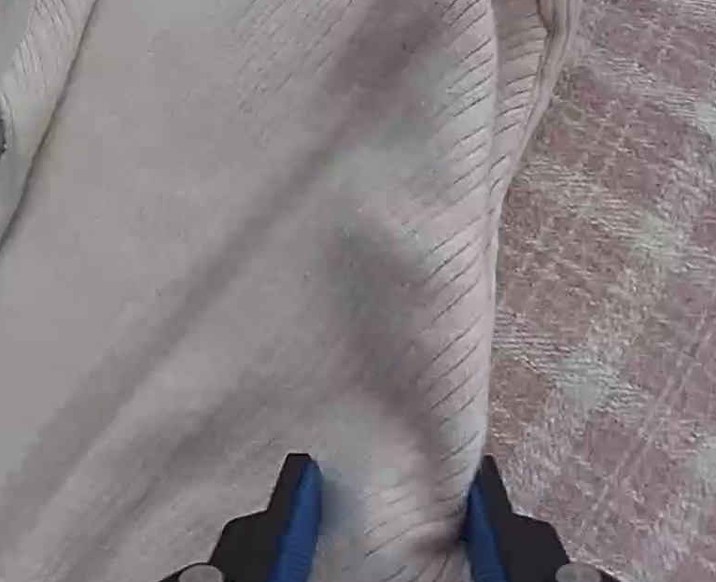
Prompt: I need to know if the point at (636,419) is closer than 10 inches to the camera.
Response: yep

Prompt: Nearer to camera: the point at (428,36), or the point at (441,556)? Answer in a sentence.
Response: Looking at the point at (428,36) and the point at (441,556), the camera sits closer to the point at (441,556).

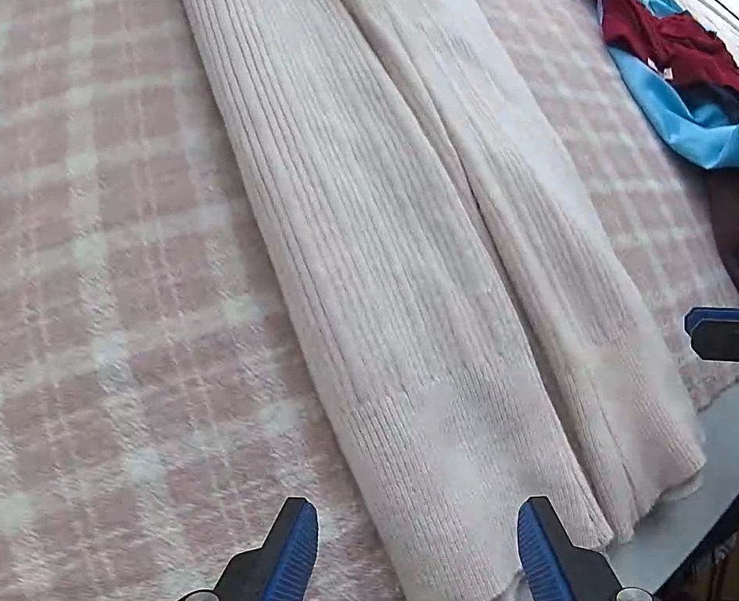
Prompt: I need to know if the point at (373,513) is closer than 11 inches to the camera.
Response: yep

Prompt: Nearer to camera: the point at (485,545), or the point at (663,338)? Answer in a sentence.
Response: Looking at the point at (485,545) and the point at (663,338), the camera sits closer to the point at (485,545).

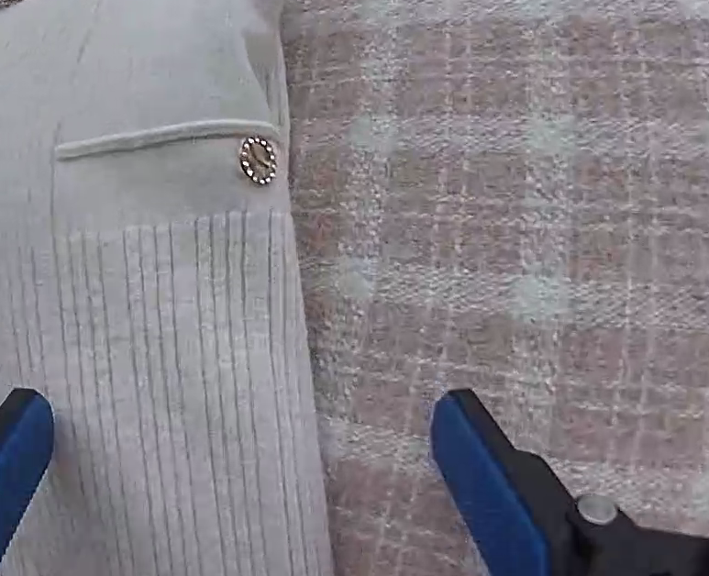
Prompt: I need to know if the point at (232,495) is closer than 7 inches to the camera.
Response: yep

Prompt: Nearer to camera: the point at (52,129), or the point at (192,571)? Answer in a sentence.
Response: Looking at the point at (52,129) and the point at (192,571), the camera sits closer to the point at (192,571).

